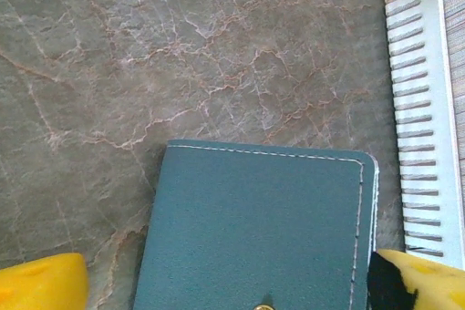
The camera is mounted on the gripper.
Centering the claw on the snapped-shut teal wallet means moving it 0.9cm right and 0.0cm up.
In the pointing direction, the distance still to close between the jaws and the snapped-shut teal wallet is 1.8cm.
